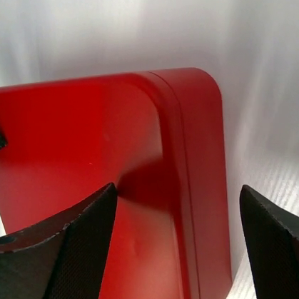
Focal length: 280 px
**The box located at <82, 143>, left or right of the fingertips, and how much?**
left 5.2 centimetres

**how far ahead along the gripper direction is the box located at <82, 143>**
2.1 centimetres

